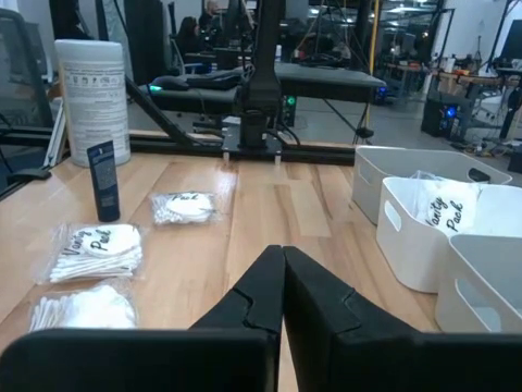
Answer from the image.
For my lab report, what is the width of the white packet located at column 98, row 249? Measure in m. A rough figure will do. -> 0.09 metres.
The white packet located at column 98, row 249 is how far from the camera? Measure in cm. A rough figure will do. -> 36 centimetres.
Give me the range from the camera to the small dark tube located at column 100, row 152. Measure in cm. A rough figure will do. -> 43 centimetres.
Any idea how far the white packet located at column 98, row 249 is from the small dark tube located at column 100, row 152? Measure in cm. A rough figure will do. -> 13 centimetres.
